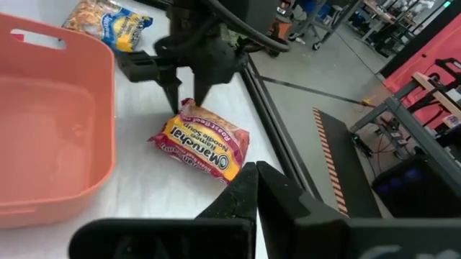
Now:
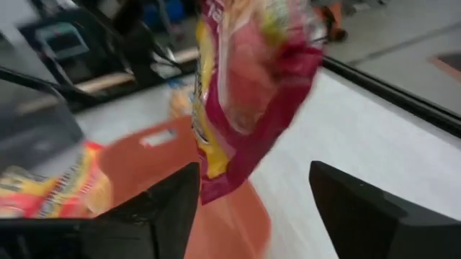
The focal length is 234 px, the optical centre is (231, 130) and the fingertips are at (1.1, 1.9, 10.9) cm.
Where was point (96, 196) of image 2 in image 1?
out of view
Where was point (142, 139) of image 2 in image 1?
[16, 28]
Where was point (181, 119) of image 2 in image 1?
[78, 34]
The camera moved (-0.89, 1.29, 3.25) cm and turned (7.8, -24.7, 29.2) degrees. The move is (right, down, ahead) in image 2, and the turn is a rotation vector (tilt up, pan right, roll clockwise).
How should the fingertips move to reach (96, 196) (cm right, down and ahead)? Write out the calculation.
Same point in image 1: out of view, so can't triangulate
Depth by eye: about 28.0 cm
Right of the camera: about -16.4 cm
Down from the camera: about 8.0 cm
Offset = (right, down, depth) - fingertips = (-16.4, 8.0, 28.0) - (1.1, 1.9, 10.9) = (-17.5, 6.1, 17.1) cm
Would the fingertips close on that exact spot? no
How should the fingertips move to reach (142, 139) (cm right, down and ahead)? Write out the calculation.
Same point in image 1: (16, 28)
Lens distortion: small
With the camera's turn undone = (16, 28) rotated by (-7.8, 24.7, -29.2) degrees = (147, 148)
Disparity in y = 148 - 139 = 9 px, too small to triangulate
Depth by eye: about 28.8 cm
Right of the camera = (x - centre x) * depth / focal length = (142 - 231) * 28.8 / 234 = -11.0 cm
Down from the camera = (y - centre y) * depth / focal length = (139 - 130) * 28.8 / 234 = 1.1 cm
Offset = (right, down, depth) - fingertips = (-11.0, 1.1, 28.8) - (1.1, 1.9, 10.9) = (-12.1, -0.8, 17.9) cm
Would the fingertips close on that exact spot? no
